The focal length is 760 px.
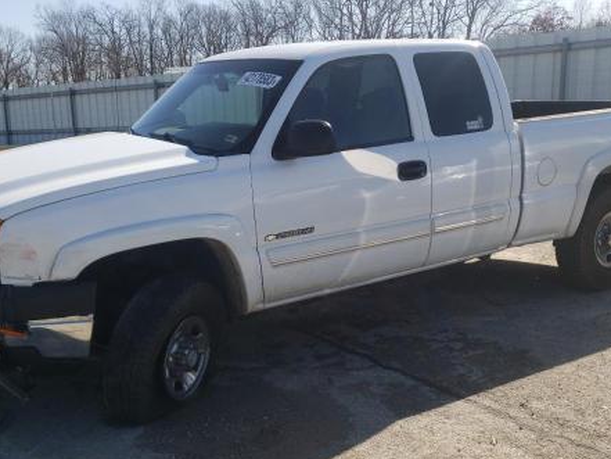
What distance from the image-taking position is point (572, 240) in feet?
21.0

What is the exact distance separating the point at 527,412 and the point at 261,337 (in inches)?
83.7

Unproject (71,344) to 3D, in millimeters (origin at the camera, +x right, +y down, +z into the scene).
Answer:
(-1181, 579, 3781)

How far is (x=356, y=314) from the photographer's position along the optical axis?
6.13 metres

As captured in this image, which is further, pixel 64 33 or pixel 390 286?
pixel 64 33

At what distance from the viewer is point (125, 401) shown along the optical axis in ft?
13.0

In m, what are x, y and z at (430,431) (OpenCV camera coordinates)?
(0.66, 1.07, 4.00)

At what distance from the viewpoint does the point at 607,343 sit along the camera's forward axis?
209 inches

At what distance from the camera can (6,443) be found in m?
3.98

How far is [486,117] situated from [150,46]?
60.9m

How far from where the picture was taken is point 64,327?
373cm

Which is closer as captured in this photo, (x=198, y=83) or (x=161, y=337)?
(x=161, y=337)

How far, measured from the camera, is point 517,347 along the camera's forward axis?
5266 millimetres

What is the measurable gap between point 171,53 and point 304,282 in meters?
61.3

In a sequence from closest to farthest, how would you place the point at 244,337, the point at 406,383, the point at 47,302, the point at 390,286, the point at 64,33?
the point at 47,302
the point at 406,383
the point at 244,337
the point at 390,286
the point at 64,33

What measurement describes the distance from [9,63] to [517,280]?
69042mm

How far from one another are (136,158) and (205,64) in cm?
156

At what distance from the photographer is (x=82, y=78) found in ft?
205

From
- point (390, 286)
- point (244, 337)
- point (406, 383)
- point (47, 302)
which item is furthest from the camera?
point (390, 286)

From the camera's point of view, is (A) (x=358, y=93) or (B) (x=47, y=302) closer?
(B) (x=47, y=302)

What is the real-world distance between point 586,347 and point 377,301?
180 centimetres

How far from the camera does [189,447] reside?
3873 millimetres

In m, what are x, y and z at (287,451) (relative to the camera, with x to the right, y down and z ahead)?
(-0.09, 1.13, 3.83)
